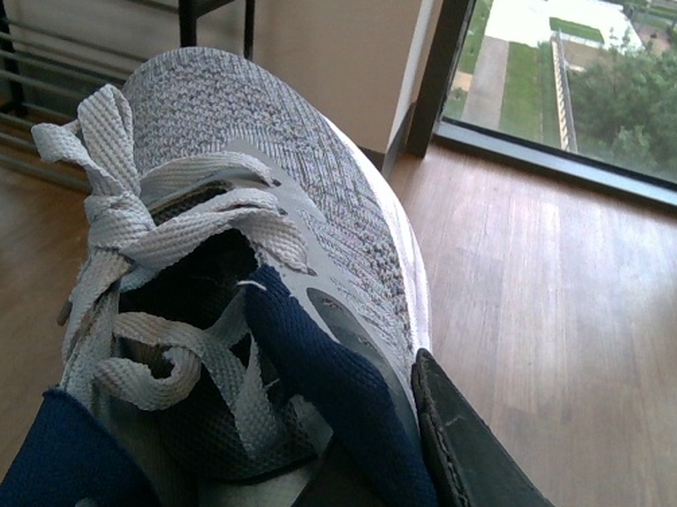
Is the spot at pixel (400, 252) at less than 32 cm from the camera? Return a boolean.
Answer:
True
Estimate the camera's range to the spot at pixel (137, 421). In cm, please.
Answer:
10.4
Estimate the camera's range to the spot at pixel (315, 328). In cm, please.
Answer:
7.8
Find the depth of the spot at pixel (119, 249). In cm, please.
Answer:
10.6
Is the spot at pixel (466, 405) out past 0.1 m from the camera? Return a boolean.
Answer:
False
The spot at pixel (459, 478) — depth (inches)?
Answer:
2.6
